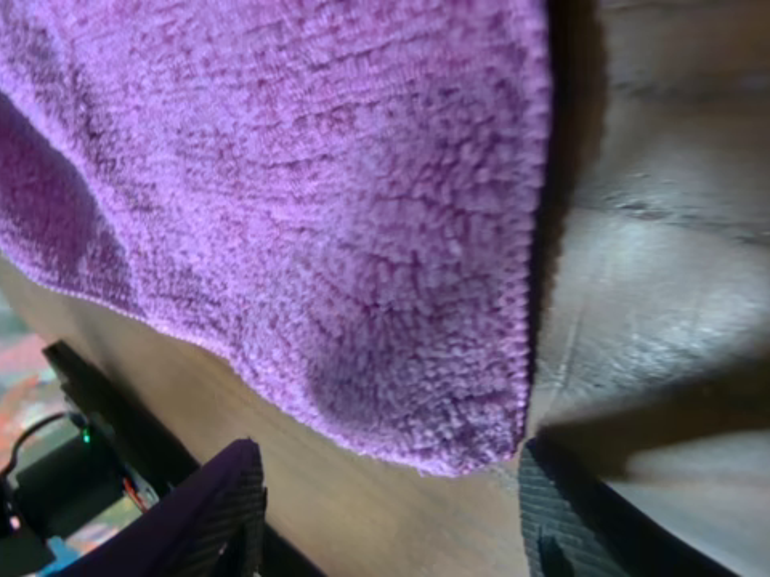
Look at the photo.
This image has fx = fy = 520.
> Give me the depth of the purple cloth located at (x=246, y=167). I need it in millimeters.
It's roughly 104 mm from the lens.
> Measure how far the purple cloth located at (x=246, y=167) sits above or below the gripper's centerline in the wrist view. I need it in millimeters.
Just 50 mm up.
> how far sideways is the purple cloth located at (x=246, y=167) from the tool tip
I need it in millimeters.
Maybe 29 mm to the left.
